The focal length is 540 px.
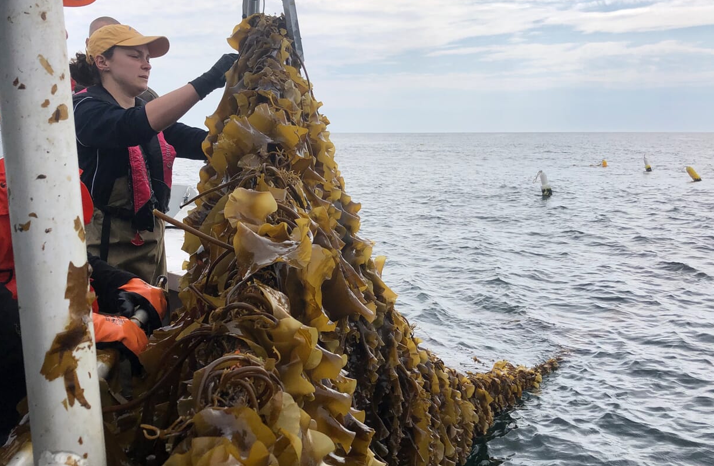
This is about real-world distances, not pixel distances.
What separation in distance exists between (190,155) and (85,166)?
0.68 m

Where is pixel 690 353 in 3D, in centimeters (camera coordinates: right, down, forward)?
(457, 165, 749)

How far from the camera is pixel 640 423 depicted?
5604mm

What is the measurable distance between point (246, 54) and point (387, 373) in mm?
1571

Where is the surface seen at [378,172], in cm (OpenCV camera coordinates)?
(206, -577, 5174)

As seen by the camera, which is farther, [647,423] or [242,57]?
[647,423]

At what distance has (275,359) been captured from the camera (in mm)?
1028

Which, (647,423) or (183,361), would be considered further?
(647,423)

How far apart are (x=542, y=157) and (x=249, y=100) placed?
7456 centimetres

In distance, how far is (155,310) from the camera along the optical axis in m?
1.54

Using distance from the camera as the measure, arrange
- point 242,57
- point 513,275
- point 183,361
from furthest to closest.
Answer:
point 513,275 → point 242,57 → point 183,361

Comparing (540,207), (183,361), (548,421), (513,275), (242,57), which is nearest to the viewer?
(183,361)

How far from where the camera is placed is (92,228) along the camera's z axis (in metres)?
2.53

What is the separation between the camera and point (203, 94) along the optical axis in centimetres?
261

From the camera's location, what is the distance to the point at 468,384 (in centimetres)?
392

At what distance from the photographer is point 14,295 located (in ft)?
4.15

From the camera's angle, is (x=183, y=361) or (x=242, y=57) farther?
(x=242, y=57)

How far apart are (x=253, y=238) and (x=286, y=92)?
1222mm

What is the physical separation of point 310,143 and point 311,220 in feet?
2.85

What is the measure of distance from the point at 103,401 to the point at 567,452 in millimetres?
4823

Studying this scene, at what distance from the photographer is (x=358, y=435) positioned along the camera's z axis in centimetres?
122

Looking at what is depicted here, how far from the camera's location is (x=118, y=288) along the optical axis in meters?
1.57

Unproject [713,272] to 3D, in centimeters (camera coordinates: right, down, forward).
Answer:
(774, 85, 1187)
